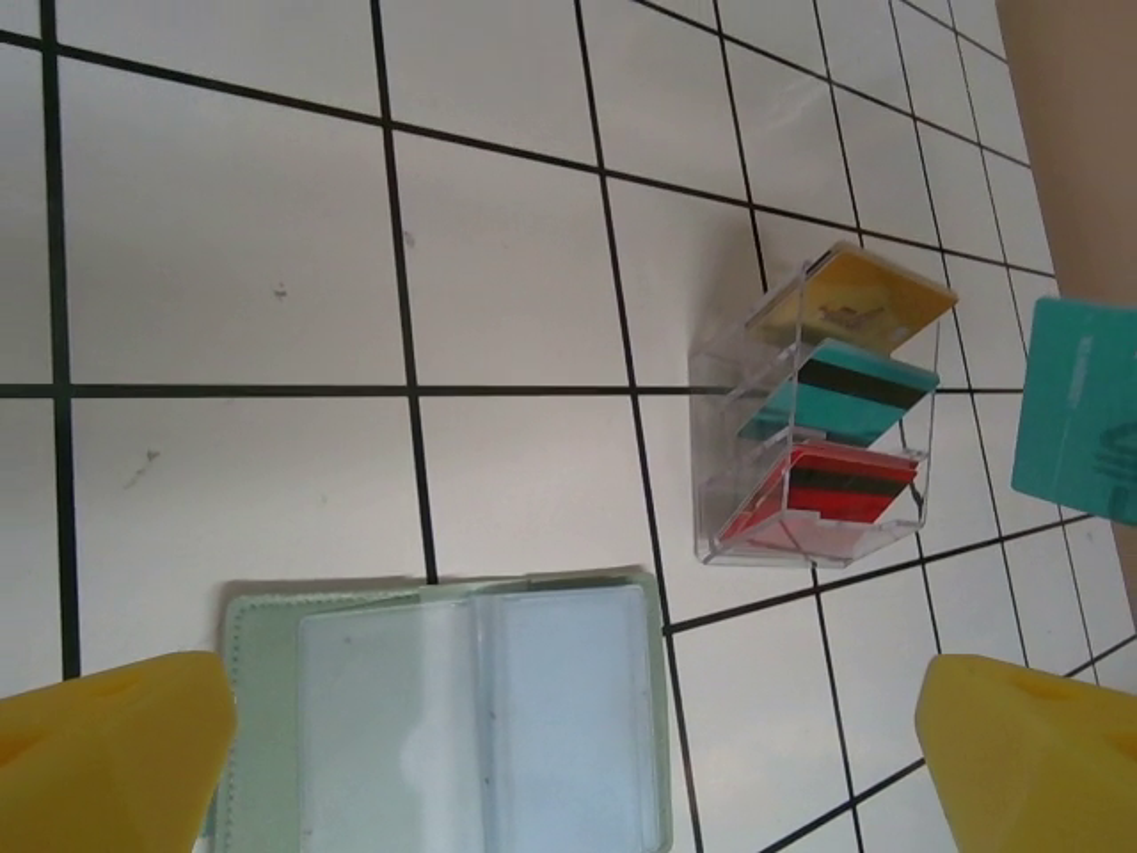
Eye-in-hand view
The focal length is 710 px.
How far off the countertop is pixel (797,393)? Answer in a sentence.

Pixel (797,393) is 4.8 cm above the countertop.

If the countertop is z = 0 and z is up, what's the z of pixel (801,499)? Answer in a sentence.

Relative to the countertop, the height of pixel (801,499) is 3.7 cm.

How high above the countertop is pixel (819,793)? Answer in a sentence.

Measured up from the countertop, pixel (819,793) is at 0.0 cm.

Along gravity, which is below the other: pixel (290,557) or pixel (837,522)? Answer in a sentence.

The one that's lower is pixel (290,557).

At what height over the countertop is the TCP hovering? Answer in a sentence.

To bring its tips level with the countertop, the hand must descend 14.0 cm.

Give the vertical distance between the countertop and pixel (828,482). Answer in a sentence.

Measured up from the countertop, pixel (828,482) is at 4.3 cm.

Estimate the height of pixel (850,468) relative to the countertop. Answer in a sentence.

Relative to the countertop, the height of pixel (850,468) is 4.7 cm.

